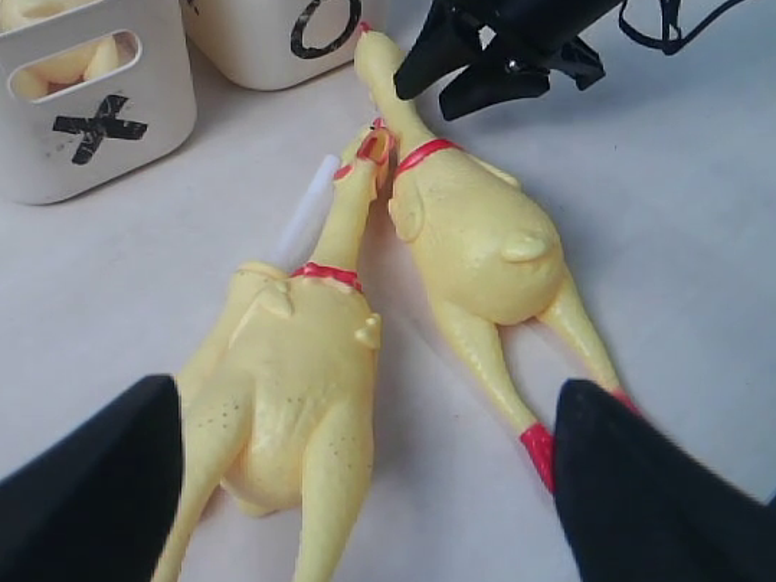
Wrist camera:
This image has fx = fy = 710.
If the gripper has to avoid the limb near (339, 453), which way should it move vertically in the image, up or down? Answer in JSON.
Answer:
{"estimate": "up"}
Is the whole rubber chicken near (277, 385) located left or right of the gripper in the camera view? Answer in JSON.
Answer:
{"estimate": "left"}
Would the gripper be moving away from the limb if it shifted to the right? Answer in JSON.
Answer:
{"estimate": true}
